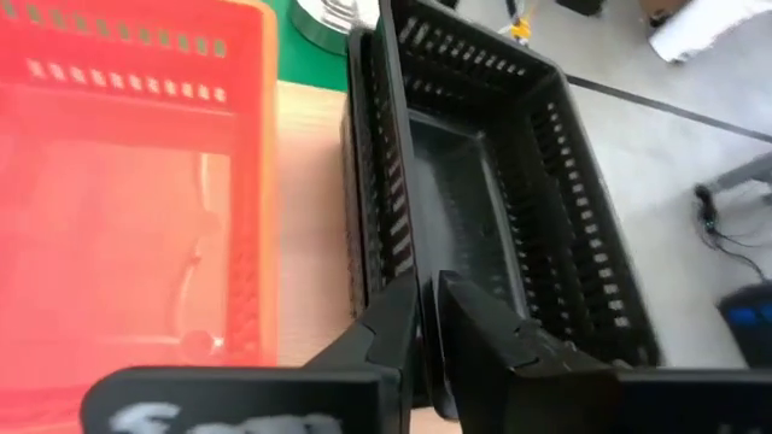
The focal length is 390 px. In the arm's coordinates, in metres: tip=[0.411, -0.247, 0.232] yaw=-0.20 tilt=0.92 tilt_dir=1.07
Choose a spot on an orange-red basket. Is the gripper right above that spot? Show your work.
Orange-red basket: at (133, 206)
Spot straight below the gripper: (346, 342)
Error right in the picture ≈ -0.099 m
Error up in the picture ≈ 0.050 m
Picture right, in the arm's axes = (cos(yaw), sin(yaw)) = (cos(-0.20), sin(-0.20)) = (0.980, -0.199)
Picture up, in the arm's axes = (-sin(yaw), cos(yaw)) = (0.199, 0.980)
Move = error right × picture right + error up × picture up = -0.099 × (0.980, -0.199) + 0.050 × (0.199, 0.980) = (-0.087, 0.069) m
Target = tip + move = (0.411, -0.247) + (-0.087, 0.069) = (0.324, -0.178) m
Length of the move = √((-0.087)² + 0.069²) = 0.111 m
Lined up (within 0.02 m)? 0.111 ≥ 0.02, so no
